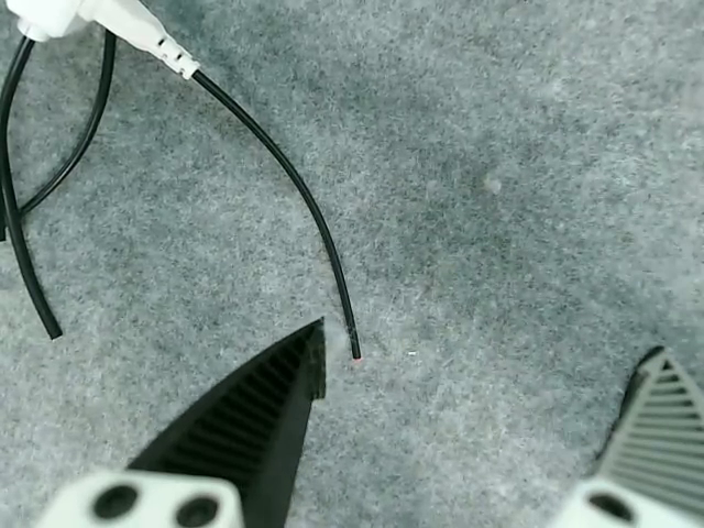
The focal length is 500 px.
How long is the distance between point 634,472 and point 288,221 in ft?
0.471

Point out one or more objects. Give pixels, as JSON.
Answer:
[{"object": "thin black wire", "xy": [351, 329]}]

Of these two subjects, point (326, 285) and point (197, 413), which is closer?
point (197, 413)

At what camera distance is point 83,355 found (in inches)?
8.34

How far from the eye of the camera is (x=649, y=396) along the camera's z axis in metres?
0.097

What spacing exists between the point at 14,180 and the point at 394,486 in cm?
20.0

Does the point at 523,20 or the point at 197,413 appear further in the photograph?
the point at 523,20

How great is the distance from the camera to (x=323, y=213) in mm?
194

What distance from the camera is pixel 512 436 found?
19.9 cm

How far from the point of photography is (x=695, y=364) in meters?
0.189

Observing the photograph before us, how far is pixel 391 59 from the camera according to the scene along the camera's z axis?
18.4 cm

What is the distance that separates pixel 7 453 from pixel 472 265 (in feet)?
0.717

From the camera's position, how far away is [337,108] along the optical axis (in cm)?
18.8

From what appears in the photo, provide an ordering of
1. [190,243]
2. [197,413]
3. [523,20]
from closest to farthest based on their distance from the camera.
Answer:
[197,413] < [523,20] < [190,243]

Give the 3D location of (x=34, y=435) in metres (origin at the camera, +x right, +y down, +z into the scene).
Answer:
(-0.139, 0.074, 0.218)

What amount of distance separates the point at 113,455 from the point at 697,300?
9.61 inches

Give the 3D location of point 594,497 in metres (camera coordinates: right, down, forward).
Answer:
(0.037, 0.035, 0.075)

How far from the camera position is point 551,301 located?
19.0 centimetres
